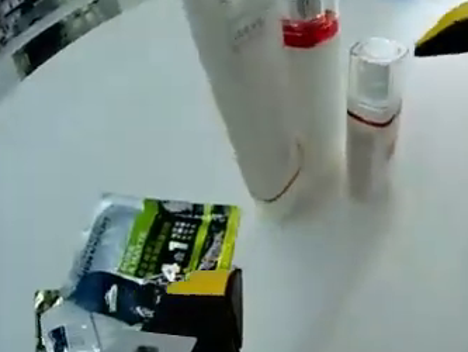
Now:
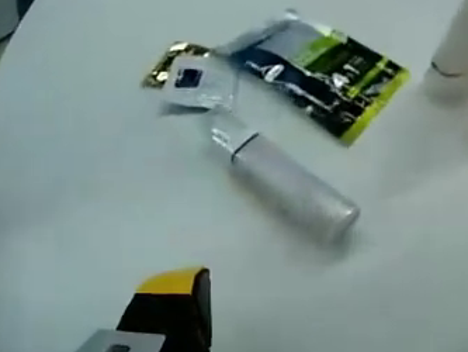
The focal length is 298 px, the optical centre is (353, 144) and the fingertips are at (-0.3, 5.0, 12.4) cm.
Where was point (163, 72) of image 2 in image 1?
[41, 338]
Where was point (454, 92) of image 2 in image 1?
[303, 194]
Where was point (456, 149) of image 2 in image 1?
[344, 260]
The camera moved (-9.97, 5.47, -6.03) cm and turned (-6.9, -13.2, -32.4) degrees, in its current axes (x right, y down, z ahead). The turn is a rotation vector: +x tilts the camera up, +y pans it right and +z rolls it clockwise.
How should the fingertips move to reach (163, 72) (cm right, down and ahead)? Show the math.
Match in image 1: (41, 338)
Lens distortion: too large to triangulate
Estimated depth ≈ 22.8 cm
Right of the camera ≈ -17.5 cm
Down from the camera ≈ -6.6 cm
Offset = (right, down, depth) - fingertips = (-17.5, -6.6, 22.8) - (-0.3, 5.0, 12.4) = (-17.2, -11.6, 10.4) cm
Is that point where the fingertips would close? no
